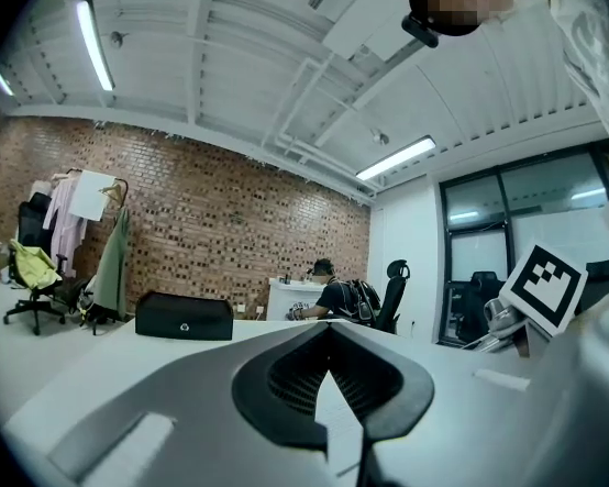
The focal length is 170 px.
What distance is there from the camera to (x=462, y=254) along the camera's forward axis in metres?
1.752

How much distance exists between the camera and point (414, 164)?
2.241m

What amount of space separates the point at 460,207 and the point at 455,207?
0.231ft

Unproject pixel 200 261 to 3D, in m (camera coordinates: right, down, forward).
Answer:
(-1.245, 0.207, 1.849)

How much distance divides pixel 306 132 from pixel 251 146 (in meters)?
0.818

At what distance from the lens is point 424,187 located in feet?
7.151

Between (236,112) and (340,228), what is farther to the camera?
(340,228)

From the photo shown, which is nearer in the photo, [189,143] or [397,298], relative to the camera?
[397,298]

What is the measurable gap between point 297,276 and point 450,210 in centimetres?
259.9

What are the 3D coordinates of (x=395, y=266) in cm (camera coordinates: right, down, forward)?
(73.2, 19.0, 121.6)

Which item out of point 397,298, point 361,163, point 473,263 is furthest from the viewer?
point 361,163

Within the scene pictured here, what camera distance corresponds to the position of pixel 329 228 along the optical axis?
2703mm

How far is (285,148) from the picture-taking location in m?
2.413

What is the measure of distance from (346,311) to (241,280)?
1374mm

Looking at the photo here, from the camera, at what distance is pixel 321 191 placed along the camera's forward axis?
2.705 m

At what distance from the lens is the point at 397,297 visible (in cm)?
107.4

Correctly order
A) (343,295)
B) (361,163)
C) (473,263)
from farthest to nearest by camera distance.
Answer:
(361,163) → (473,263) → (343,295)

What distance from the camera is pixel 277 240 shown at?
2.300 meters

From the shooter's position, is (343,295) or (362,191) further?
(362,191)

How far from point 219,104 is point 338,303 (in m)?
2.805

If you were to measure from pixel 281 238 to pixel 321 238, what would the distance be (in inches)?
25.77

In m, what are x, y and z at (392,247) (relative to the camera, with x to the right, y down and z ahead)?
(1.500, 0.075, 2.574)

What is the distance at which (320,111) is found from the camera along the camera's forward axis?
1738 mm
